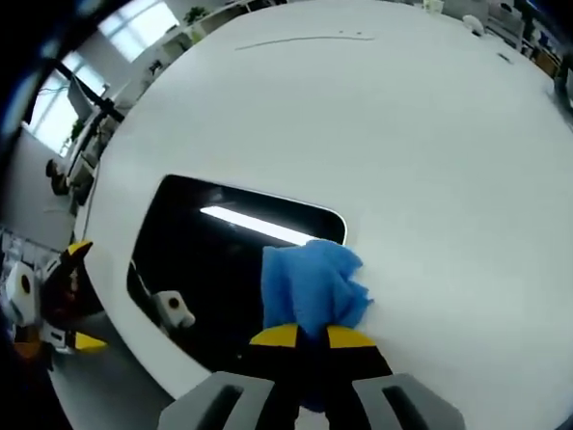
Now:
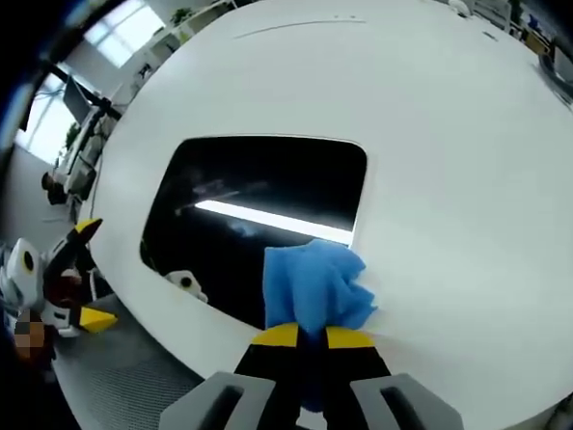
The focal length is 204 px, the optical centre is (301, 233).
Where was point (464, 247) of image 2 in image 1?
[438, 332]
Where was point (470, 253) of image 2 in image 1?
[443, 337]
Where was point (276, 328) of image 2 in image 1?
on the gripper
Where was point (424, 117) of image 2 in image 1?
[424, 173]
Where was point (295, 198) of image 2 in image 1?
hidden
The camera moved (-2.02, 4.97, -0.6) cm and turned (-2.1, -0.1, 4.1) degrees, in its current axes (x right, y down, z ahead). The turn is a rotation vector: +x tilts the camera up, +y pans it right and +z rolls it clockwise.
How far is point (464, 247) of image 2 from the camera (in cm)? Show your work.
In image 1: (438, 332)
Lens distortion: too large to triangulate
Depth ≈ 11.8 cm
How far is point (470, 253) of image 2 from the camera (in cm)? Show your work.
In image 1: (443, 337)
Lens distortion: too large to triangulate
Depth ≈ 11.6 cm
